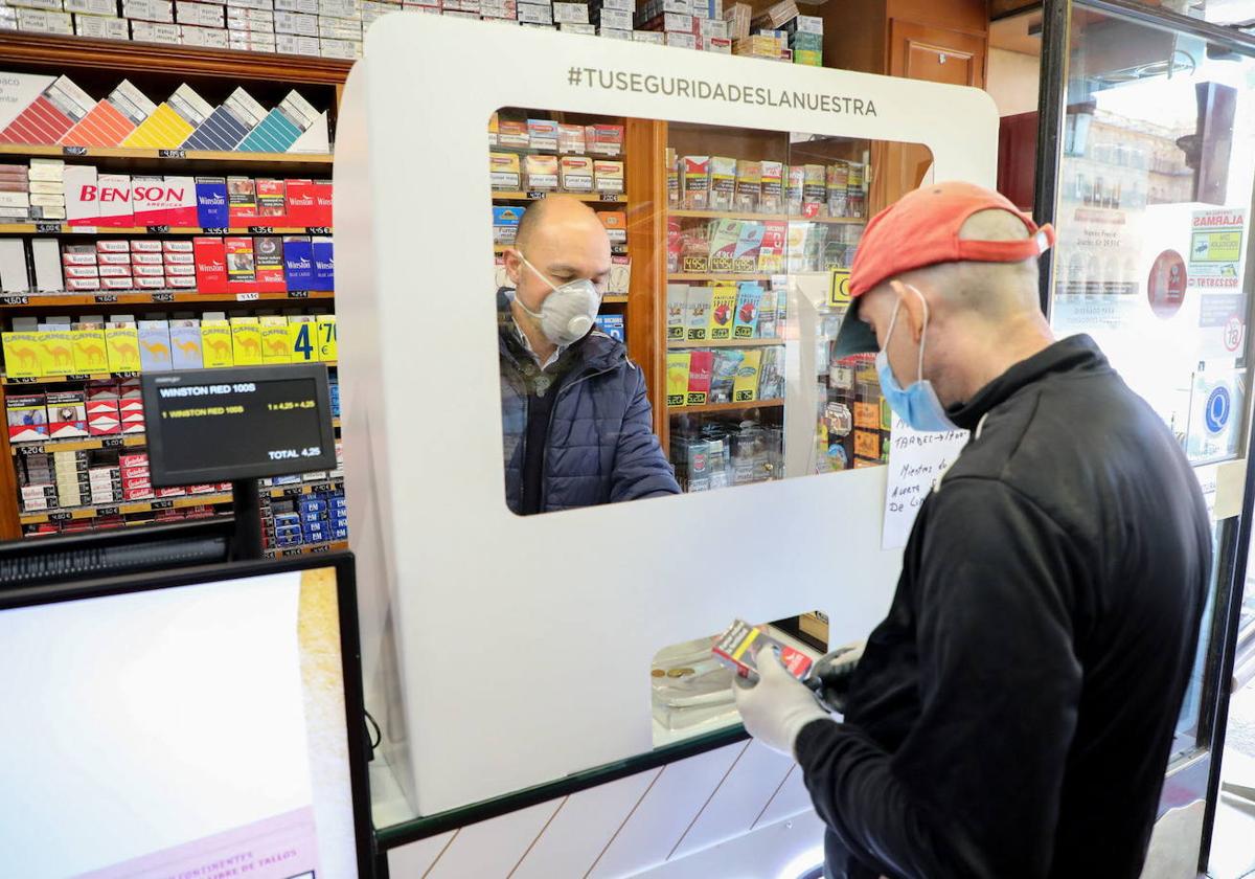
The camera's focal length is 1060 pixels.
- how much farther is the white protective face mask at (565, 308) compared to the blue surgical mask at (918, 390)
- 1.2 ft
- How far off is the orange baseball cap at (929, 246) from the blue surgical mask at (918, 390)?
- 0.6 ft
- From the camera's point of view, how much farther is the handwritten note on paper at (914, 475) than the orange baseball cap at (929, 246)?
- 1.2 ft
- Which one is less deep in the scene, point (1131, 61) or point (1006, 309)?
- point (1006, 309)
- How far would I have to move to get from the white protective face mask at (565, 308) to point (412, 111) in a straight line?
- 1.8 ft
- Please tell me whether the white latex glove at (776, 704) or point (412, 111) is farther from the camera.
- the white latex glove at (776, 704)
